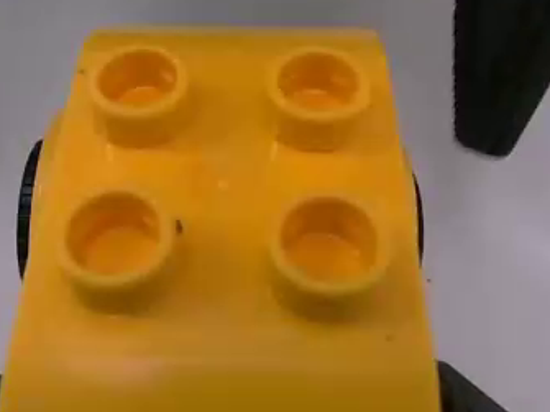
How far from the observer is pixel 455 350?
11.9cm

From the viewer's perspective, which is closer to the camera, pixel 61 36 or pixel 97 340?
pixel 97 340

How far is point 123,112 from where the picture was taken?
0.195ft

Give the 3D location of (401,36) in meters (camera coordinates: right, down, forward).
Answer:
(0.031, -0.042, 0.162)

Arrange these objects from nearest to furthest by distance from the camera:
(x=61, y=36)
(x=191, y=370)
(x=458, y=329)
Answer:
(x=191, y=370), (x=458, y=329), (x=61, y=36)

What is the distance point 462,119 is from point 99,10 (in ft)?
0.30

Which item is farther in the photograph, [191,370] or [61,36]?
[61,36]

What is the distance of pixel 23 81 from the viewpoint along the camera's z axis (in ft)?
0.45

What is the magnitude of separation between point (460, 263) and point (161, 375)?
9.0cm

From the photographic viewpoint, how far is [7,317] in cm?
11.0

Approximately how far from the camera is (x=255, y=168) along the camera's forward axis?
0.204ft

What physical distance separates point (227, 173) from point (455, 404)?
0.04 meters

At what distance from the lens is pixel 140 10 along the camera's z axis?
15.5 cm

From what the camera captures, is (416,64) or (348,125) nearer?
(348,125)

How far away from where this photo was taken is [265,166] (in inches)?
2.45

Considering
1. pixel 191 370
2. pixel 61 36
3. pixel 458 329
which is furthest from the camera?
pixel 61 36

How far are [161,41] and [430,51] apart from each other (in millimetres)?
106

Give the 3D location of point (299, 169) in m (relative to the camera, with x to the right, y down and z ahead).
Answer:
(0.002, -0.004, 0.063)

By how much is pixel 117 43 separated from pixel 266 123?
1.9 cm

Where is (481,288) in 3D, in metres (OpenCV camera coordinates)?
(0.039, 0.015, 0.127)

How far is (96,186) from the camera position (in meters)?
0.06

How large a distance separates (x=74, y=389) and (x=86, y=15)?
0.403ft

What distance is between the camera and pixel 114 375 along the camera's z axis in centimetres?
5.0
